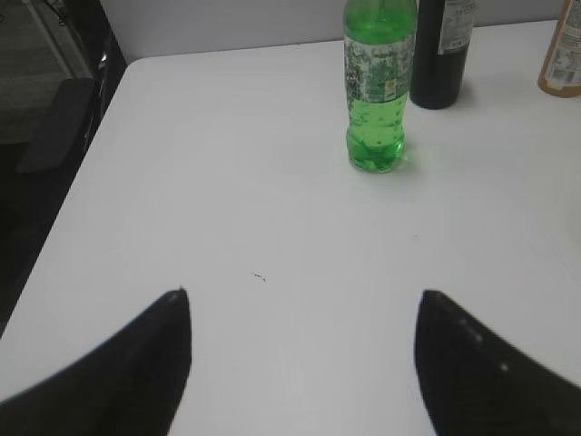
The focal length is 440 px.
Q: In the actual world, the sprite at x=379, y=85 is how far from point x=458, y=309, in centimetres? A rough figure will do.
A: The segment joining the sprite at x=379, y=85 and point x=458, y=309 has a length of 31 centimetres.
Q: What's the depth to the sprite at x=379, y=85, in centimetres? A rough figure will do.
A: Measured from the camera, the sprite at x=379, y=85 is 38 centimetres away.
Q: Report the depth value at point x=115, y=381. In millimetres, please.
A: Seen from the camera, point x=115, y=381 lies at a depth of 78 millimetres.
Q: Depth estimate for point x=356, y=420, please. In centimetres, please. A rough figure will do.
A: From the lens, point x=356, y=420 is about 32 centimetres away.
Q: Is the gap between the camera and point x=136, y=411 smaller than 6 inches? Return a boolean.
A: true
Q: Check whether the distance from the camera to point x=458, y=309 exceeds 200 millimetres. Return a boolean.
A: false
